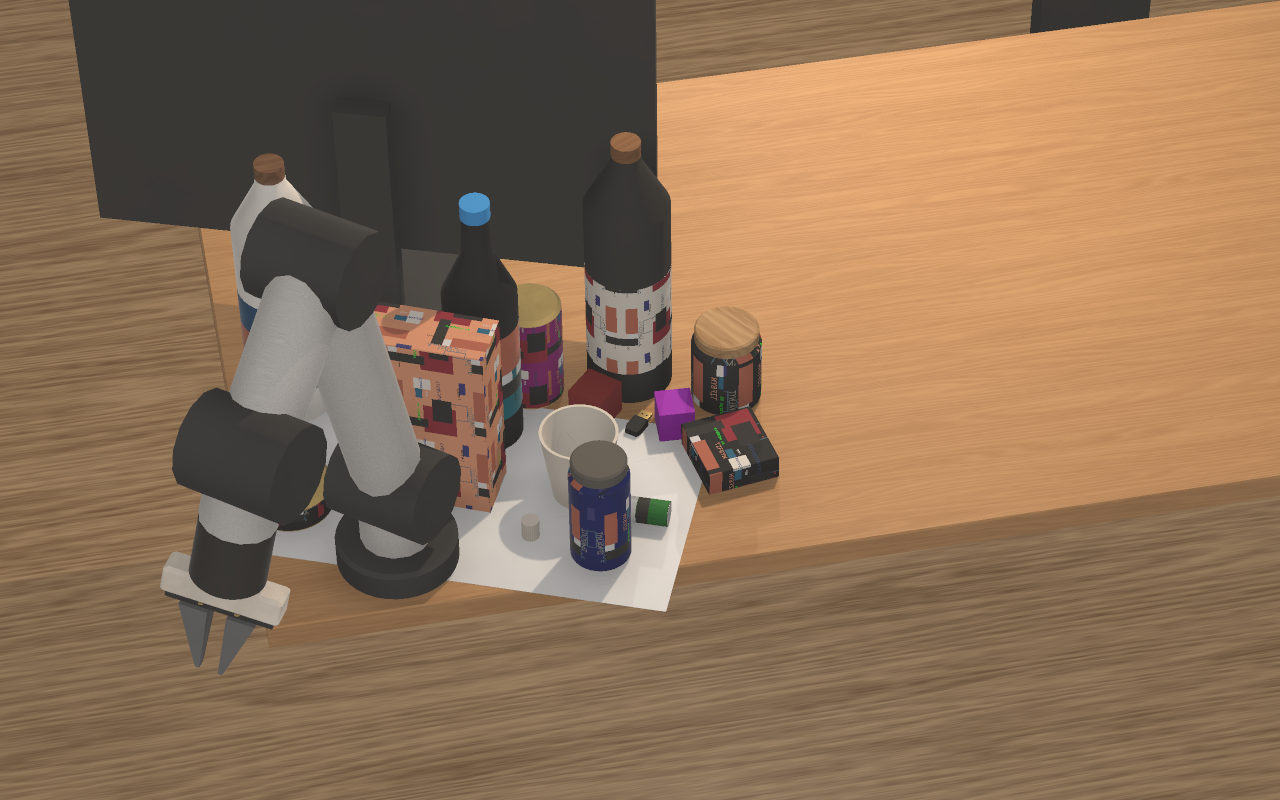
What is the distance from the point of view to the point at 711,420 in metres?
3.763

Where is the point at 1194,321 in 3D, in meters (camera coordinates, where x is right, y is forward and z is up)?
(0.582, 3.905, 0.082)

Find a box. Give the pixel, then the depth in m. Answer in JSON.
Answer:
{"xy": [729, 450], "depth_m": 3.731}

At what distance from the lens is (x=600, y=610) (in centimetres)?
476.7

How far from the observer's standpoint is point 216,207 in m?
3.880

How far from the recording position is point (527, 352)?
12.328 ft

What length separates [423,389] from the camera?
361.4cm

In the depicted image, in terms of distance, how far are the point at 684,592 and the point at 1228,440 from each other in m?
1.167

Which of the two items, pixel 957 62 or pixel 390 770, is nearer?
pixel 957 62

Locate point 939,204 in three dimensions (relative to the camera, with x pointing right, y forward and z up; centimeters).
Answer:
(32.6, 404.6, 21.3)

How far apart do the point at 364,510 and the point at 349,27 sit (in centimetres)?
49.0

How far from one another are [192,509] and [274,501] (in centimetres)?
174.6

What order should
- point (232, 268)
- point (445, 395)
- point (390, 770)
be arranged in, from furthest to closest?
point (390, 770), point (232, 268), point (445, 395)

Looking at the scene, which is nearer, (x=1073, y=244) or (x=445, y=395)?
(x=445, y=395)

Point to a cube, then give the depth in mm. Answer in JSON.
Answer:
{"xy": [597, 392], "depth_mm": 3778}

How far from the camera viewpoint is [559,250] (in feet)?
12.604

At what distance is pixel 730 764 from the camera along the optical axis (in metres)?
4.577

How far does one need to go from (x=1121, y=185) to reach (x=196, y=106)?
3.340 ft

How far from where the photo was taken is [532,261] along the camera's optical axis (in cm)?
385.9
